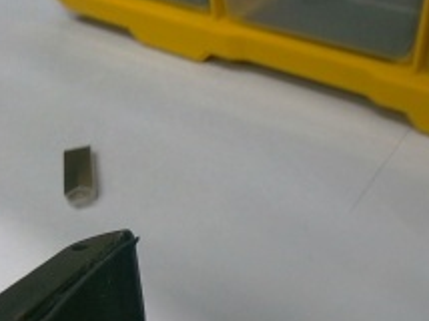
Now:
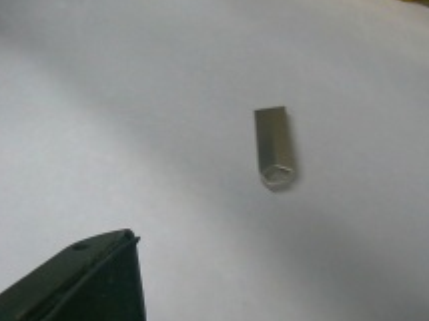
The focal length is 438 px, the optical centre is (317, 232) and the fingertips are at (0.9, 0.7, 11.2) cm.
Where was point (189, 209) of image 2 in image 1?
[3, 231]
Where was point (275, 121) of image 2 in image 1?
[81, 157]
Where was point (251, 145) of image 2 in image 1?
[59, 177]
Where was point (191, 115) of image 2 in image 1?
[6, 160]
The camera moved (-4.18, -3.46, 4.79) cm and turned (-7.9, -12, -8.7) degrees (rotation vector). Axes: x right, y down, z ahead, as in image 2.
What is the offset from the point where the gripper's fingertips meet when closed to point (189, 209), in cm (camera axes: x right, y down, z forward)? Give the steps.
Match in image 1: (3, 231)
Lens distortion: small
Corrected for the turn = (3, 231) rotated by (7.9, 12, 8.7) degrees = (129, 137)
Disparity in y = 137 - 209 = -72 px
Pixels from centre = 137 - 232 = -95 px
Depth = (focal length * move down - pixels from centre * move ahead) / disparity = (438 * (-3.46) - (-95) * 4.79) / (-72) = (-1515.48 - (-455.05)) / (-72) = -1060.43 / (-72) = 14.7 cm
Right of the camera = (x - centre x) * depth / focal length = (189 - 317) * 14.7 / 438 = -4.3 cm
Down from the camera = (y - centre y) * depth / focal length = (209 - 232) * 14.7 / 438 = -0.8 cm
From the fingertips = (right, down, depth) - fingertips = (-4.3, -0.8, 14.7) - (0.9, 0.7, 11.2) = (-5.2, -1.5, 3.5) cm
Between the fingers? no
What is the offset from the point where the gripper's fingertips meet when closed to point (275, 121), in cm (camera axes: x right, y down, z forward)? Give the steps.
Match in image 1: (81, 157)
Lens distortion: small
Corrected for the turn = (81, 157) rotated by (7.9, 12, 8.7) degrees = (200, 75)
Disparity in x = 200 - 275 = -75 px
Pixels from centre = 200 - 317 = -117 px
Depth = (focal length * move right - pixels from centre * move ahead) / disparity = (438 * (-4.18) - (-117) * 4.79) / (-75) = (-1830.84 - (-560.43)) / (-75) = -1270.41 / (-75) = 16.9 cm
Right of the camera = (x - centre x) * depth / focal length = (275 - 317) * 16.9 / 438 = -1.6 cm
Down from the camera = (y - centre y) * depth / focal length = (121 - 232) * 16.9 / 438 = -4.3 cm
From the fingertips = (right, down, depth) - fingertips = (-1.6, -4.3, 16.9) - (0.9, 0.7, 11.2) = (-2.5, -5.0, 5.7) cm
Between the fingers? no
